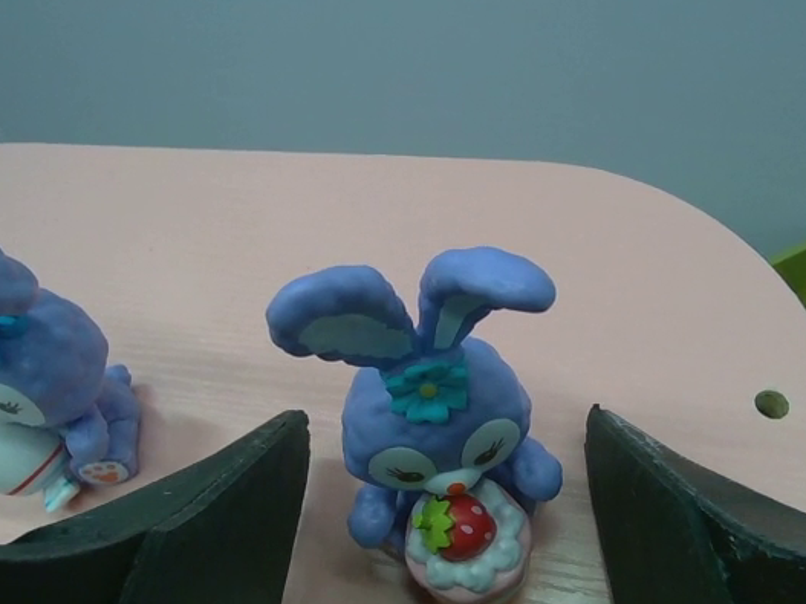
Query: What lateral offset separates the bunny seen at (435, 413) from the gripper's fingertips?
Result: Left by 0.001 m
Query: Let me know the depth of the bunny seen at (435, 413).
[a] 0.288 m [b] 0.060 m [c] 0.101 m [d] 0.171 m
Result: c
